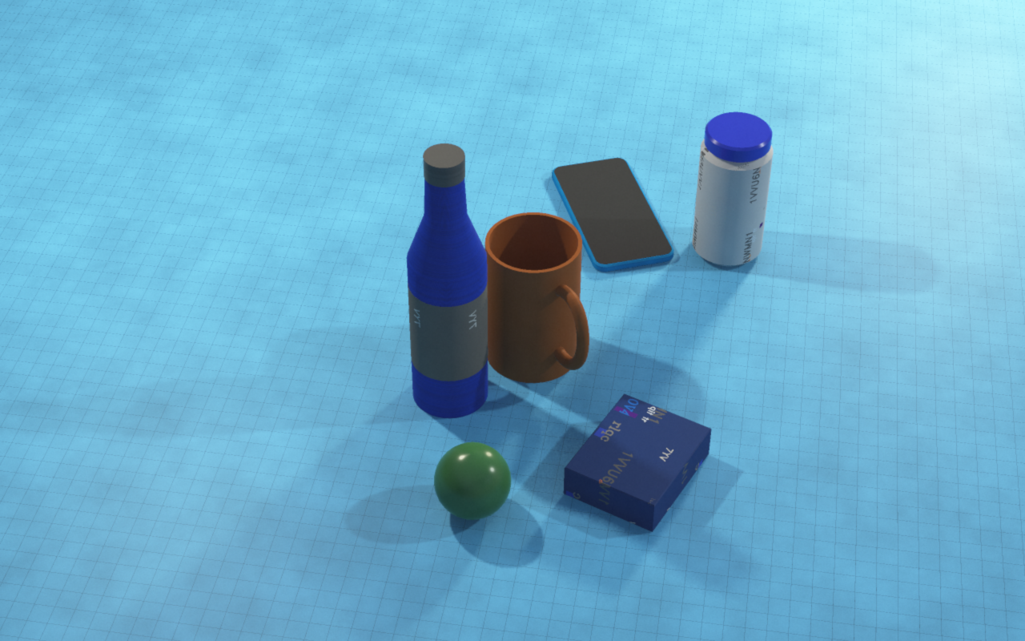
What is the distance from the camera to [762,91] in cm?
174.1

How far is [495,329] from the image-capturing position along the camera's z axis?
1.407 metres

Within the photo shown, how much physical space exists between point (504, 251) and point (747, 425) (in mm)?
236

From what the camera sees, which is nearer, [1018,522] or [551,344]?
[1018,522]

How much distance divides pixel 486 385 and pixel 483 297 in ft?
0.313

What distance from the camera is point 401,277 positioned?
1.524 metres

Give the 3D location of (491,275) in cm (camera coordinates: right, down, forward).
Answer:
(-1.6, -3.5, 137.6)

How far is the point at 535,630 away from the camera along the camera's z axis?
4.053 feet

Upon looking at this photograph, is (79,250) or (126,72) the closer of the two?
(79,250)

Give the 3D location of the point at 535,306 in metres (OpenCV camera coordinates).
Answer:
(0.018, -0.011, 1.372)

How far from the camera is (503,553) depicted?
1289mm

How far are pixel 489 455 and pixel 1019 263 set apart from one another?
54.3 centimetres

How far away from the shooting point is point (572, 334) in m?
1.415

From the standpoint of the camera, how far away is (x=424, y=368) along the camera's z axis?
1.368 meters

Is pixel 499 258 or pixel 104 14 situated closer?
pixel 499 258

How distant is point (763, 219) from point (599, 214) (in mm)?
151

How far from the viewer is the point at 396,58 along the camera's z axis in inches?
70.27
